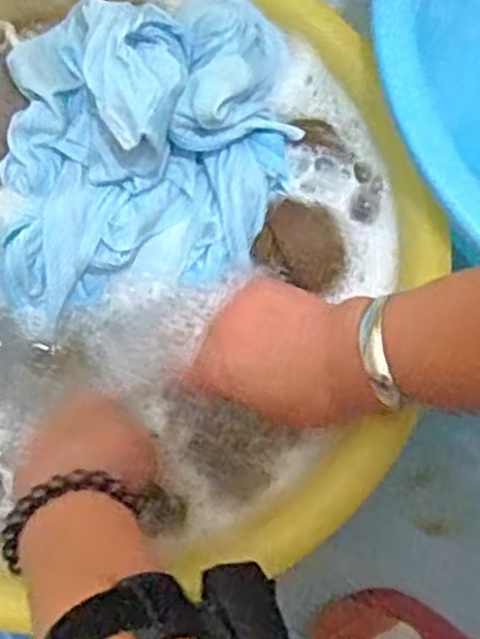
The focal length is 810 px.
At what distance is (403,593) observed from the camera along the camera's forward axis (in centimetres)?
58.6

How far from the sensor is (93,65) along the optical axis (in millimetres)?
435

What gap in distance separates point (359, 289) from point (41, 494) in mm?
234

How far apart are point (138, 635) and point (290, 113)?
0.33m

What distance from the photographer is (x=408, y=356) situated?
0.41 m

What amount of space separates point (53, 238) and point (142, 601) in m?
0.23

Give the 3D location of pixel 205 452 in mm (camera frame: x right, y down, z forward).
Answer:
(-21, 78, 488)

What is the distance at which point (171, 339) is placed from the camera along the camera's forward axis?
1.609ft

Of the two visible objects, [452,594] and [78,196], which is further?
[452,594]

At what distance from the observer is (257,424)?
0.49 meters

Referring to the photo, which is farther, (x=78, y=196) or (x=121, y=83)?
(x=78, y=196)

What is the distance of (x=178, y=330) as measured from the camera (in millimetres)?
491

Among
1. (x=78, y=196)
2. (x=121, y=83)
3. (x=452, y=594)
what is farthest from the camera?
(x=452, y=594)

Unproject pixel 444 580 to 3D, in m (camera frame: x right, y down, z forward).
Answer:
(0.139, 0.178, 0.587)

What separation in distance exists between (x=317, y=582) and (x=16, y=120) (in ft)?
1.23

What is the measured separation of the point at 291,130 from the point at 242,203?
5.5cm

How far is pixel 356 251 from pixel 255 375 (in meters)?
0.11

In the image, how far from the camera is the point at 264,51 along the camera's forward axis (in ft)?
1.68

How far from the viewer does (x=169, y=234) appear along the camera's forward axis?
19.61 inches

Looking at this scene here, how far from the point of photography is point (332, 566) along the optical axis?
592 millimetres

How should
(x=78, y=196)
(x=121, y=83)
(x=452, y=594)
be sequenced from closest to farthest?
(x=121, y=83)
(x=78, y=196)
(x=452, y=594)

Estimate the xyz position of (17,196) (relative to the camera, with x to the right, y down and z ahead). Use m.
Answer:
(-0.137, -0.076, 0.486)

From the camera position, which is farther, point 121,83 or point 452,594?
point 452,594
